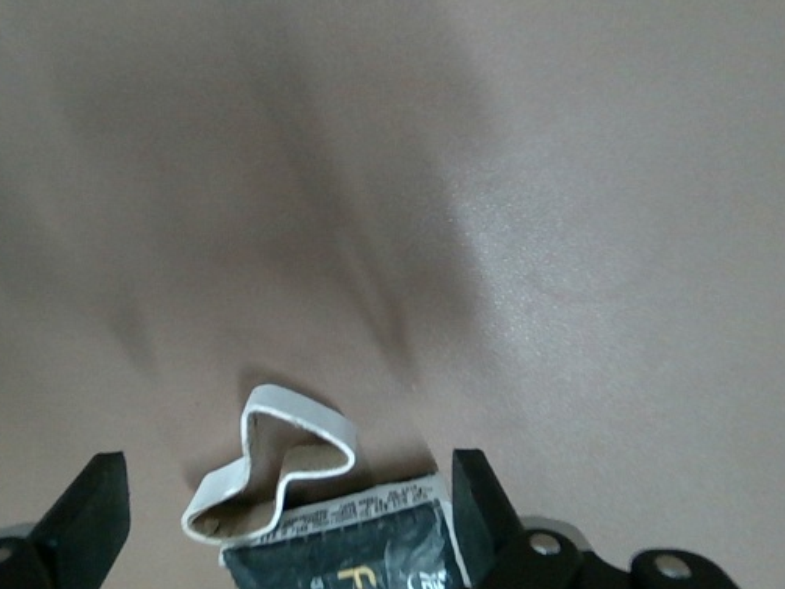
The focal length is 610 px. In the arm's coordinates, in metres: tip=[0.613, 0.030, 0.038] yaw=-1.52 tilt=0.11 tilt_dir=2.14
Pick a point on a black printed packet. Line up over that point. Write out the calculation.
Black printed packet: pixel (342, 563)
Spot straight below the gripper: (304, 417)
Gap right in the image ≈ 0.013 m
Gap up in the image ≈ -0.042 m
Image right, in the arm's axes = (cos(yaw), sin(yaw)) = (cos(-1.52), sin(-1.52)) = (0.051, -0.999)
Image up, in the arm's axes = (-sin(yaw), cos(yaw)) = (0.999, 0.051)
Move = gap right × image right + gap up × image up = 0.013 × (0.051, -0.999) + (-0.042) × (0.999, 0.051) = (-0.041, -0.015) m
New position = tip + move = (0.613, 0.030) + (-0.041, -0.015) = (0.572, 0.015) m
Length of the move = √((-0.041)² + (-0.015)²) = 0.044 m
Lined up before the move (within 0.02 m)? 0.044 ≥ 0.02, so no
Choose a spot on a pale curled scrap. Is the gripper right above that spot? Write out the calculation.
Pale curled scrap: pixel (272, 455)
Spot straight below the gripper: (304, 417)
Gap right in the image ≈ -0.012 m
Gap up in the image ≈ -0.019 m
Image right, in the arm's axes = (cos(yaw), sin(yaw)) = (cos(-1.52), sin(-1.52)) = (0.051, -0.999)
Image up, in the arm's axes = (-sin(yaw), cos(yaw)) = (0.999, 0.051)
Move = gap right × image right + gap up × image up = -0.012 × (0.051, -0.999) + (-0.019) × (0.999, 0.051) = (-0.020, 0.011) m
New position = tip + move = (0.613, 0.030) + (-0.020, 0.011) = (0.593, 0.041) m
Length of the move = √((-0.020)² + 0.011²) = 0.023 m
Lined up (within 0.02 m)? 0.023 ≥ 0.02, so no
